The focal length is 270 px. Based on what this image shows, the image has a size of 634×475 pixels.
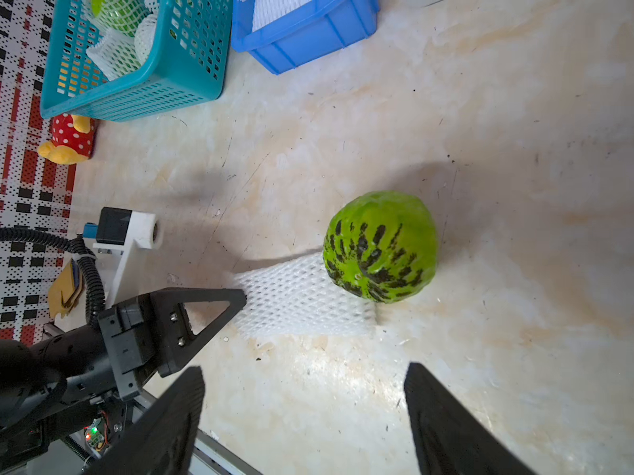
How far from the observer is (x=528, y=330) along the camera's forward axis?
18.2cm

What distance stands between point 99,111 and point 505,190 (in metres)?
0.535

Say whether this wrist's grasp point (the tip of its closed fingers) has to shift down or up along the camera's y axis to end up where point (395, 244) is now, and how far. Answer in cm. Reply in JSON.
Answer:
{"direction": "up", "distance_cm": 4.6}

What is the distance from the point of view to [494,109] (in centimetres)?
20.0

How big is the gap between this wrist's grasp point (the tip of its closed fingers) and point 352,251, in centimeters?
8.8

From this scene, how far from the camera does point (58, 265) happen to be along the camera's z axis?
1.946 feet

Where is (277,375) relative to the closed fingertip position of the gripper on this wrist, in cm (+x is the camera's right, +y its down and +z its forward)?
(-3.5, 8.1, 17.2)

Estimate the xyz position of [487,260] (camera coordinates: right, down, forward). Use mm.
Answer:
(117, 15, 195)

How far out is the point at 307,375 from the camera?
25.2 centimetres

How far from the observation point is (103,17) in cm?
38.7

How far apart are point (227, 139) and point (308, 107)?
0.389 ft

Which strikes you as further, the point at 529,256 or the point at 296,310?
the point at 296,310

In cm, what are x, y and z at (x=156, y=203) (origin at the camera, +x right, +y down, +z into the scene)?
(-25.1, -5.0, 39.7)

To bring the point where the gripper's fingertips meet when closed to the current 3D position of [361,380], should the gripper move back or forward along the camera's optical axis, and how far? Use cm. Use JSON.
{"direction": "forward", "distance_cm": 13.3}

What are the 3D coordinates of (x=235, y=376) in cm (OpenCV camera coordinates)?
(-9.3, 14.5, 29.4)

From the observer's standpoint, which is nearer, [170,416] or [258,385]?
[170,416]

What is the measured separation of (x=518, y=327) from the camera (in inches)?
7.24

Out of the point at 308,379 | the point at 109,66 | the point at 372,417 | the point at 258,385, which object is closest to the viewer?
the point at 372,417

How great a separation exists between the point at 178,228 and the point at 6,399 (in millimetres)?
234

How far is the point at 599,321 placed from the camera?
0.549 feet

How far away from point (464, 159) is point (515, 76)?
0.060 meters

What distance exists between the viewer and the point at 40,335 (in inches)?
22.44

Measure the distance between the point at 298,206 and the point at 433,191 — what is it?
0.124 m

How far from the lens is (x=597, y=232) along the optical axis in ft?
0.560

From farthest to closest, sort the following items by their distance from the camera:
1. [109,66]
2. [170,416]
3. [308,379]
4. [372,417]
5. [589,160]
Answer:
[109,66] → [308,379] → [372,417] → [589,160] → [170,416]

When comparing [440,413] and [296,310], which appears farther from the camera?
[296,310]

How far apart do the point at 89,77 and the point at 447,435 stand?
0.644 meters
